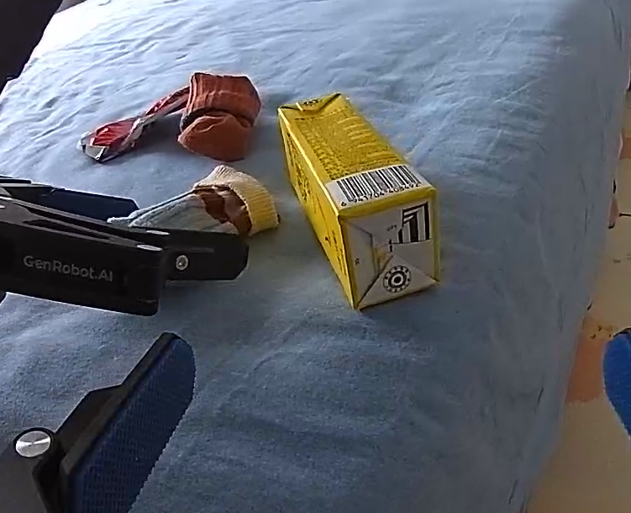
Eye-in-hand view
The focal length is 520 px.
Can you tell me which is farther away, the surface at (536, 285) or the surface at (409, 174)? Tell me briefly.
That's the surface at (536, 285).

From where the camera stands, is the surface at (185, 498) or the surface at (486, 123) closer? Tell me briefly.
It's the surface at (185, 498).

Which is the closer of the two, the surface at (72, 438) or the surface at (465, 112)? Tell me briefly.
Looks like the surface at (72, 438).

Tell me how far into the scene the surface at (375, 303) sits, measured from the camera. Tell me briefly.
The surface at (375, 303) sits about 20.5cm away.

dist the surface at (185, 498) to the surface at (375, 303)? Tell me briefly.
It comes to 10.5cm.

